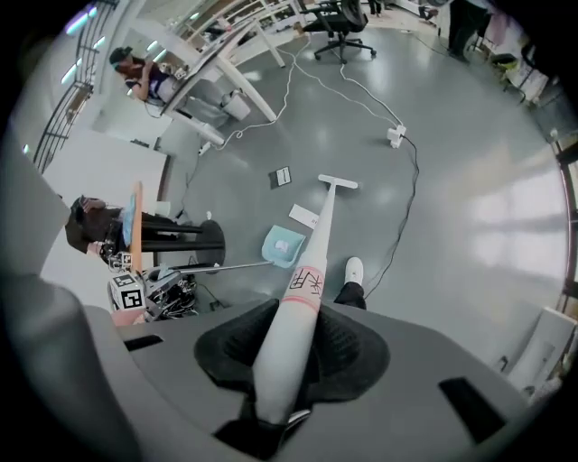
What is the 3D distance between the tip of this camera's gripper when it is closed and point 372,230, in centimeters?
80.6

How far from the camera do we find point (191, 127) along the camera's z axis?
0.995 m

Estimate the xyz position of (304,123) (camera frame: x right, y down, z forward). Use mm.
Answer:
(121, -891, 955)

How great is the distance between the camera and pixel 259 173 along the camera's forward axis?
1102mm

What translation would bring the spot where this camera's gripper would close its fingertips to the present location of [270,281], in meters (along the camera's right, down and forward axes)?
(-0.144, 0.336, 0.902)

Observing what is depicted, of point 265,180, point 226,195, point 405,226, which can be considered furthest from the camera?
point 226,195

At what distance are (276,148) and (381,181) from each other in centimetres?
84.7

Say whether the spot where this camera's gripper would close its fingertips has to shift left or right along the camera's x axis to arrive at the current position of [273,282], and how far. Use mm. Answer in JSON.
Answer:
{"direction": "left", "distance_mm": 122}

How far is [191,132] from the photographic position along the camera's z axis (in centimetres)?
183.2

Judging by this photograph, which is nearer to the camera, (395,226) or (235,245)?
(395,226)

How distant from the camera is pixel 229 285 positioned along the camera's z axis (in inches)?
46.48

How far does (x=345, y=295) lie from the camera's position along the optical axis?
1.845ft

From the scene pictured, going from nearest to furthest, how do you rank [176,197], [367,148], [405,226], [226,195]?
[405,226] < [367,148] < [226,195] < [176,197]

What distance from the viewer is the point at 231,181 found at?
48.78 inches

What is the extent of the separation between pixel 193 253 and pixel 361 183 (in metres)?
1.836

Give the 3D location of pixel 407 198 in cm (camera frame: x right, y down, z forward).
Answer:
(70.0, -19.4, 65.3)

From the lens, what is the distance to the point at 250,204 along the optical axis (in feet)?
3.675

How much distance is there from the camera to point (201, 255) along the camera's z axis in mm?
1356

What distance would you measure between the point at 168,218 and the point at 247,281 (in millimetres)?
1291

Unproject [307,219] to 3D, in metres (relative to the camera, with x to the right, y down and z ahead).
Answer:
(0.117, -0.074, 0.913)

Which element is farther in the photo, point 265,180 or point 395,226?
point 265,180

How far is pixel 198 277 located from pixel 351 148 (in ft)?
6.495

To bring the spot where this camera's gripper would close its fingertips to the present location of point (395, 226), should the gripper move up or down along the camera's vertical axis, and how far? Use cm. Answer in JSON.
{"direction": "up", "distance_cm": 8.0}

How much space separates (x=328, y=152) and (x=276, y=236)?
71.0cm

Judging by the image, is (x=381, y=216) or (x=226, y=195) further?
(x=226, y=195)

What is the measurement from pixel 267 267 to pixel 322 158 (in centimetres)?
90.3

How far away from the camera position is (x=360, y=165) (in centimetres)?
77.6
